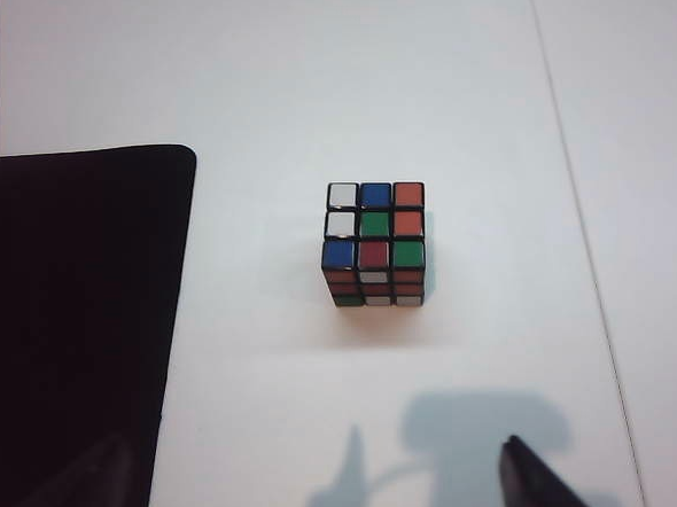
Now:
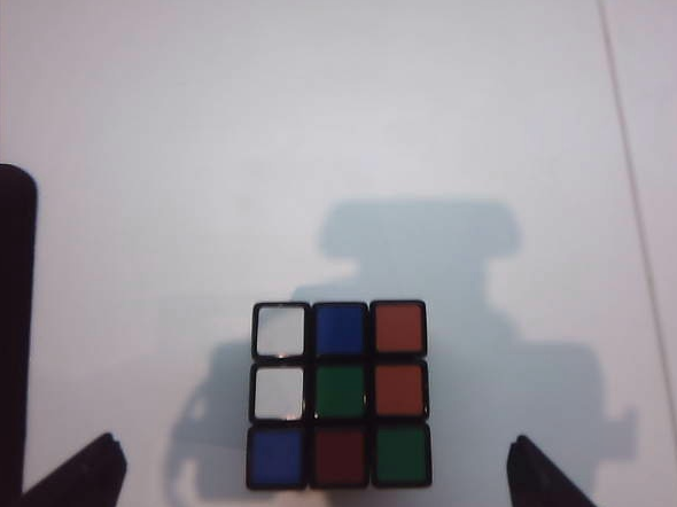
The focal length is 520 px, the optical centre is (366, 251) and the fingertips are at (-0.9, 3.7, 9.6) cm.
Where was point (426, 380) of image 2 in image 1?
[423, 219]
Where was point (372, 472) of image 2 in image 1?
[392, 261]
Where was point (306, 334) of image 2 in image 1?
[357, 197]
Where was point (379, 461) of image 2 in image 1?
[396, 257]
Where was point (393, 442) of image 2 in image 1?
[404, 248]
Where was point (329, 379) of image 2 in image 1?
[369, 218]
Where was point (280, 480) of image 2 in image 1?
[341, 264]
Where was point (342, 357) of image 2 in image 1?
[376, 207]
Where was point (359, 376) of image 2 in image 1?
[386, 217]
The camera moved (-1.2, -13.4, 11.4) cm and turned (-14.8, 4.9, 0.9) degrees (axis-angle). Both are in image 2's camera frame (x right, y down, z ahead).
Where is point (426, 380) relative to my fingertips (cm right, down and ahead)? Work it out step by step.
In image 1: (423, 219)
Lens distortion: small
Without the rotation = (423, 219) rotated by (14.8, -4.9, -0.9) degrees = (378, 79)
Shift in y = 79 − 380 = -301 px
Pixels from centre = 79 − 251 = -172 px
Depth = (focal length × move down − pixels from centre × move ahead) ÷ shift = (520 × (-13.4) − (-172) × 11.4) ÷ (-301) = (-6968 − (-1960.8)) ÷ (-301) = -5007.2 ÷ (-301) = 16.6 cm
Right of the camera = (x − centre x) × depth ÷ focal length = (426 − 366) × 16.6 ÷ 520 = 1.9 cm
Down from the camera = (y − centre y) × depth ÷ focal length = (380 − 251) × 16.6 ÷ 520 = 4.1 cm
From the fingertips = (right, down, depth) − fingertips = (1.9, 4.1, 16.6) − (-0.9, 3.7, 9.6) = (2.8, 0.4, 7.0) cm
Would closing now pinch that exact spot? no
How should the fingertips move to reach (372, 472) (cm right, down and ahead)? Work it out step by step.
In image 1: (392, 261)
Lens distortion: small
Without the rotation = (392, 261) rotated by (14.8, -4.9, -0.9) degrees = (346, 124)
Shift in y = 124 − 472 = -348 px
Pixels from centre = 124 − 251 = -127 px
Depth = (focal length × move down − pixels from centre × move ahead) ÷ shift = (520 × (-13.4) − (-127) × 11.4) ÷ (-348) = (-6968 − (-1447.8)) ÷ (-348) = -5520.2 ÷ (-348) = 15.9 cm
Right of the camera = (x − centre x) × depth ÷ focal length = (372 − 366) × 15.9 ÷ 520 = 0.2 cm
Down from the camera = (y − centre y) × depth ÷ focal length = (472 − 251) × 15.9 ÷ 520 = 6.8 cm
From the fingertips = (right, down, depth) − fingertips = (0.2, 6.8, 15.9) − (-0.9, 3.7, 9.6) = (1.1, 3.1, 6.3) cm
Would closing now pinch that exact spot? no
